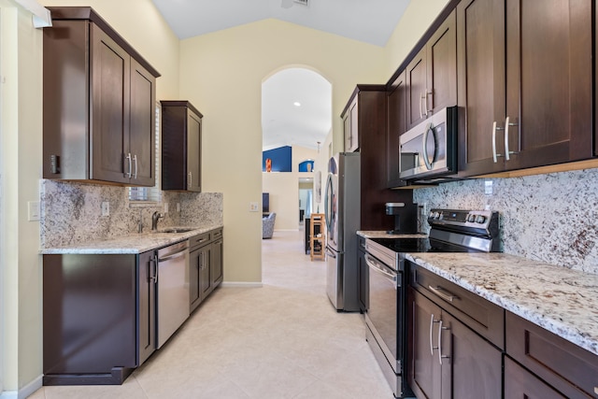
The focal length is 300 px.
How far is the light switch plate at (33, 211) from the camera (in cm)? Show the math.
Edge pixels: (33, 200), (33, 221)
Actual size ≈ 12.5 cm
Size in the image = 221 − 200 = 21 px
Distance = focal length × actual size / size in the image = 300 × 12.5 / 21 = 178.6 cm
